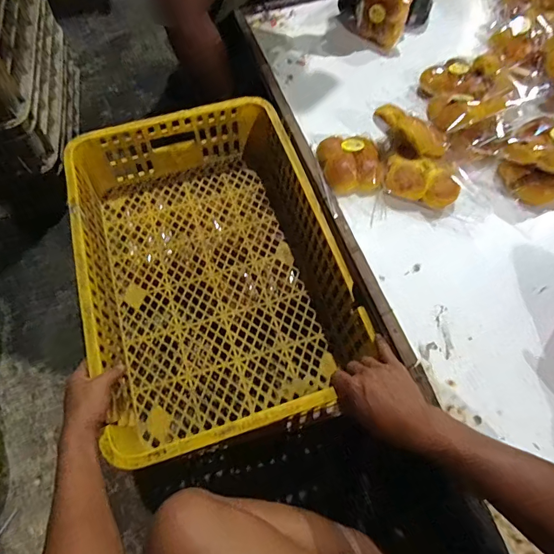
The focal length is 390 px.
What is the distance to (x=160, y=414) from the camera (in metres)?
0.63

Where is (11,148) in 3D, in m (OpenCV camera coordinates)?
(-0.584, -0.282, 0.818)

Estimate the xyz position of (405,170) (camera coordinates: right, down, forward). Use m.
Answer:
(0.208, -0.173, 0.657)

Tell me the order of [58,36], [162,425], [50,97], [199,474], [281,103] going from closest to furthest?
[162,425]
[199,474]
[281,103]
[50,97]
[58,36]

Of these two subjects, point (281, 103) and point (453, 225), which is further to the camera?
point (281, 103)

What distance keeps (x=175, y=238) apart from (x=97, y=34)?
1.11 meters

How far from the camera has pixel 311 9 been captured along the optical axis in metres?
0.96

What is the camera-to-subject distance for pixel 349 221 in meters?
0.66

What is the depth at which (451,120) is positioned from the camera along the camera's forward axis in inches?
26.46

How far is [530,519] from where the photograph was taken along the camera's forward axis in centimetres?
37.4

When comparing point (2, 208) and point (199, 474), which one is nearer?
point (199, 474)

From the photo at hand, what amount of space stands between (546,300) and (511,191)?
0.20m

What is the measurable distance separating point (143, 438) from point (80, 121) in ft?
3.18

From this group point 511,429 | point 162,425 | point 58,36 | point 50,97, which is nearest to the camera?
point 511,429

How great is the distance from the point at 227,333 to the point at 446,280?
0.37 m

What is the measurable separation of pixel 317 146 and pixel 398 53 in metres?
0.35

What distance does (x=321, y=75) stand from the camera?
846 mm

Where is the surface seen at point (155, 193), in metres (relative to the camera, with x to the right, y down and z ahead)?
(-0.270, -0.183, 0.844)

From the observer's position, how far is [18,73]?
0.81 metres

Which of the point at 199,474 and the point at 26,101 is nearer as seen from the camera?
the point at 199,474

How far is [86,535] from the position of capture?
0.35 meters

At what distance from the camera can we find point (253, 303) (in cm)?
73.6

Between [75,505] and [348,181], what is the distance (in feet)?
1.96
